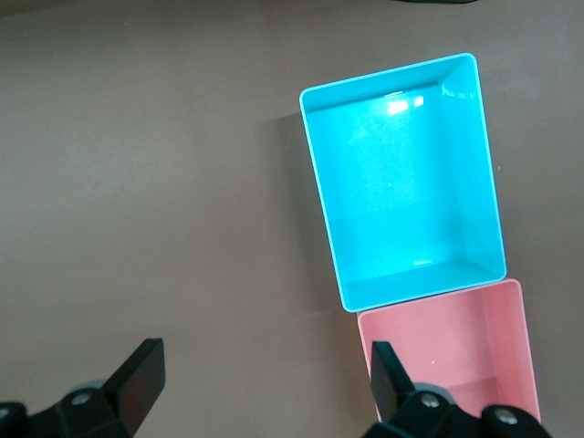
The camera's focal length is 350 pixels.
**Question:** Could you estimate how far the blue bin is from the camera?
**Answer:** It's 57.9 centimeters away.

**Question:** Any idea how wide the blue bin is?
**Answer:** Best guess: 25.4 centimeters.

